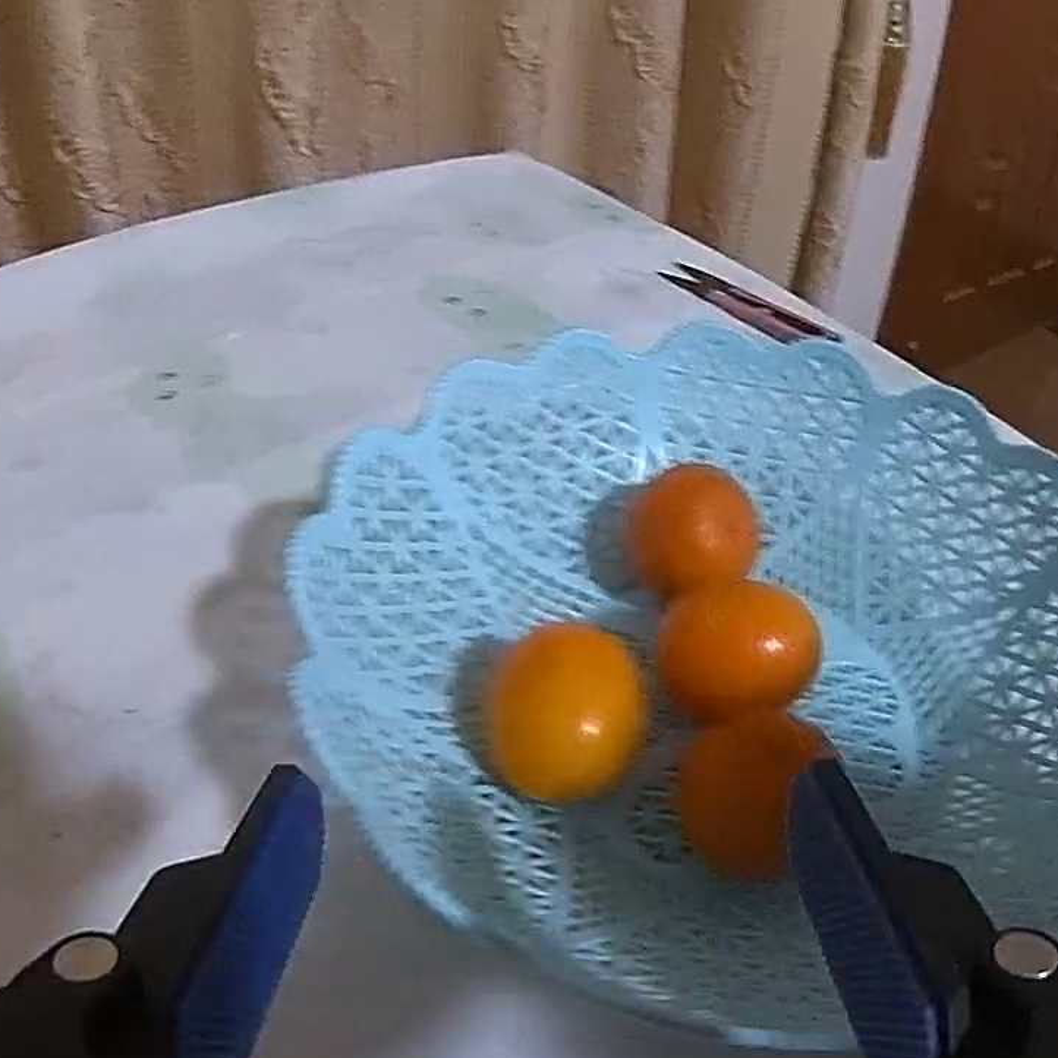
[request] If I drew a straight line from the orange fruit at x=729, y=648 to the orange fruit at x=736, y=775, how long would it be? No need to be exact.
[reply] It comes to 38 mm.
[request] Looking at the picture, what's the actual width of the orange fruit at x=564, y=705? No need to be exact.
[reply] Somewhere near 36 mm.
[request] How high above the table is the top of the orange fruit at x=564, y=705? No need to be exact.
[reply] It reaches 36 mm.
